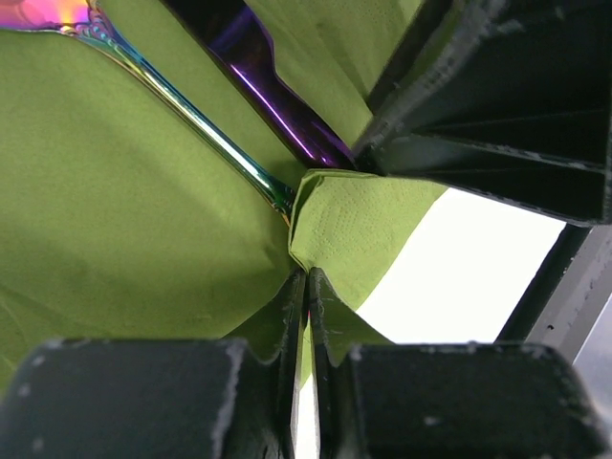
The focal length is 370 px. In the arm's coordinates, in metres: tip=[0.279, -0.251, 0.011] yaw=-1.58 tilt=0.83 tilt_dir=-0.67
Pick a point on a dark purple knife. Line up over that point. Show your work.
Dark purple knife: at (226, 26)
Going straight down, the gripper lands at: (301, 275)
Gap right in the picture ≈ -0.029 m
Gap up in the picture ≈ 0.086 m
Picture right, in the arm's axes = (cos(yaw), sin(yaw)) = (cos(-1.58), sin(-1.58)) = (-0.009, -1.000)
Picture up, in the arm's axes = (-sin(yaw), cos(yaw)) = (1.000, -0.009)
Move = gap right × picture right + gap up × picture up = -0.029 × (-0.009, -1.000) + 0.086 × (1.000, -0.009) = (0.086, 0.028) m
Goal = tip + move = (0.279, -0.251) + (0.086, 0.028) = (0.365, -0.223) m
Length of the move = √(0.086² + 0.028²) = 0.090 m
Lined up to begin with (within 0.02 m)? 0.090 ≥ 0.02, so no
